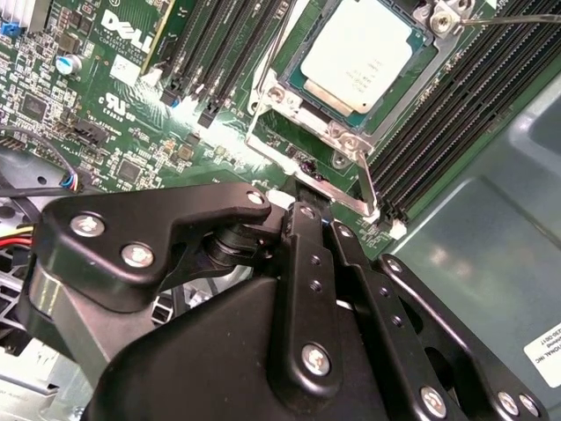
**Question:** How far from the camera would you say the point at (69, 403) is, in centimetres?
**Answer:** 18.6 centimetres

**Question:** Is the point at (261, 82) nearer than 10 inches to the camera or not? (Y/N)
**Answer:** Y

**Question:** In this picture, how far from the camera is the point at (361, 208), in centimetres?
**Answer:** 18.4 centimetres

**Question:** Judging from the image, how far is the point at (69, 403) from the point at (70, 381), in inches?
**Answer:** 0.8 inches

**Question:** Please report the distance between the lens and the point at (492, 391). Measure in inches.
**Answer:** 3.2 inches

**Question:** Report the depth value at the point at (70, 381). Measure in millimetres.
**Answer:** 176 millimetres

